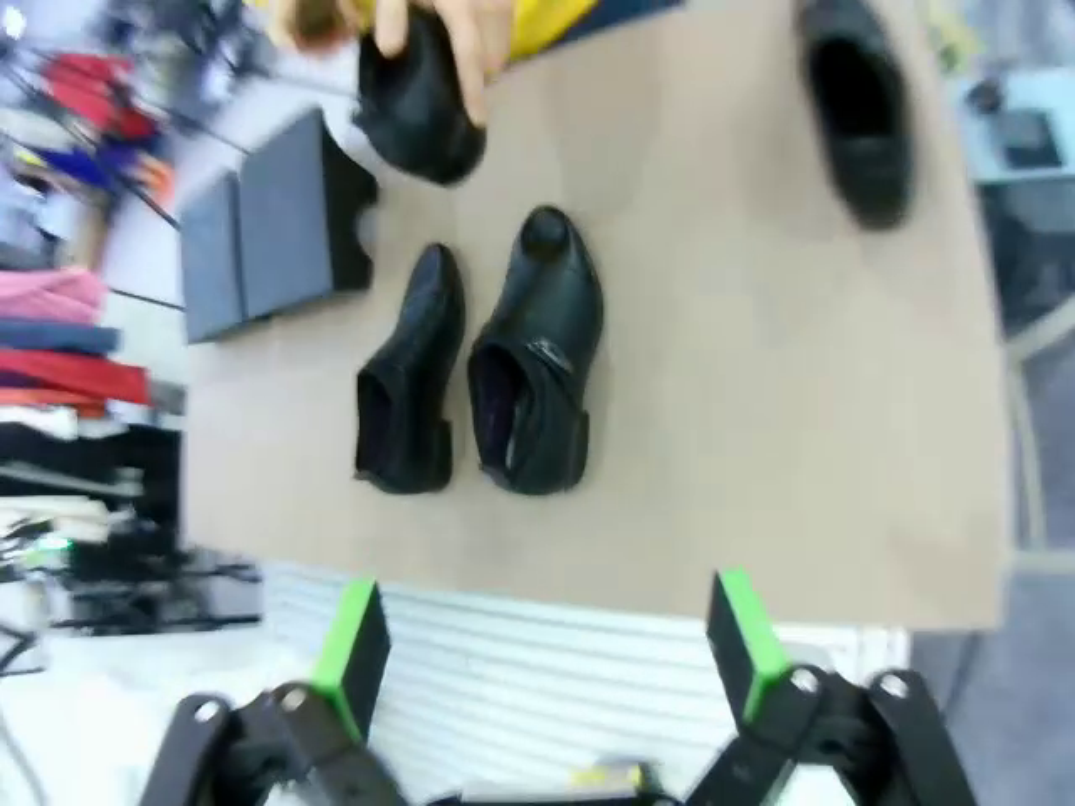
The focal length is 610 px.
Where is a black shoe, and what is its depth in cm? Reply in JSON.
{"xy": [531, 356], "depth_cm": 48.2}
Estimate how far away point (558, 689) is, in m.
0.679
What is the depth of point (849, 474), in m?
0.411
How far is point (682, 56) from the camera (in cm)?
52.3
